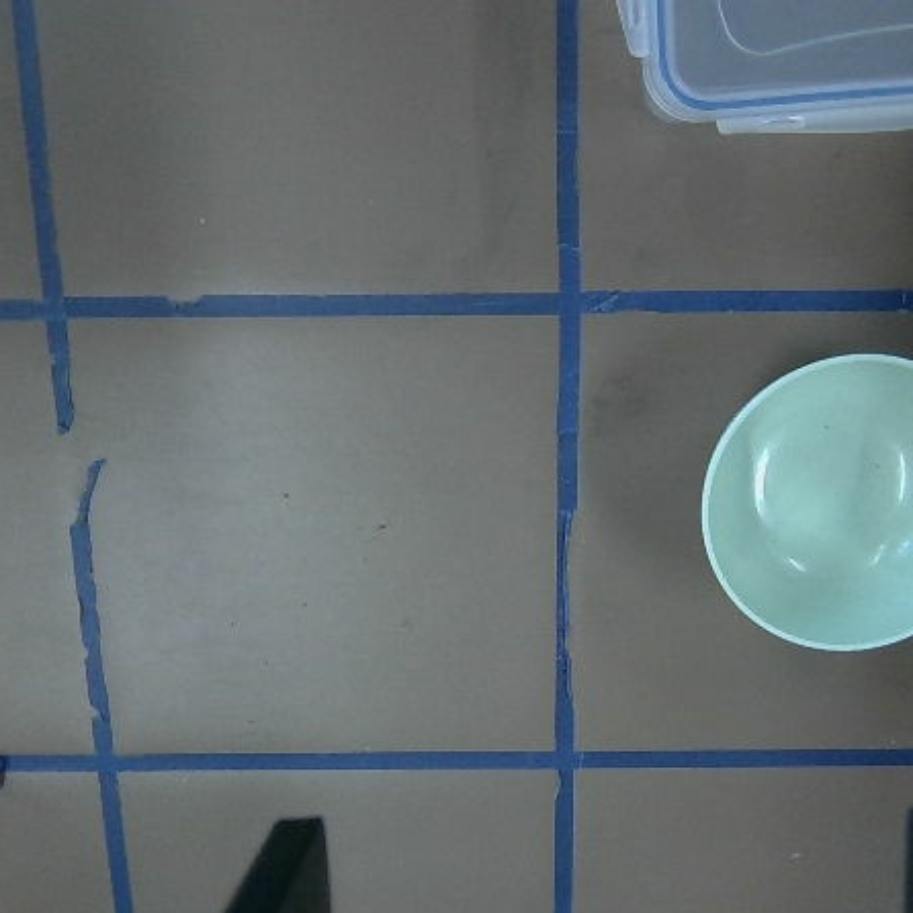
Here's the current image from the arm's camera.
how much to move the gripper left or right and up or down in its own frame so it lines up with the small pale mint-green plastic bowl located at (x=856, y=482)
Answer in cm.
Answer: right: 14.1 centimeters, up: 2.8 centimeters
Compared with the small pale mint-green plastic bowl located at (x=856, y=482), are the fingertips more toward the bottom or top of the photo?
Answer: bottom
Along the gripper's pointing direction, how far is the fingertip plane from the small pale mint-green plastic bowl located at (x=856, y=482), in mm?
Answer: 310 millimeters
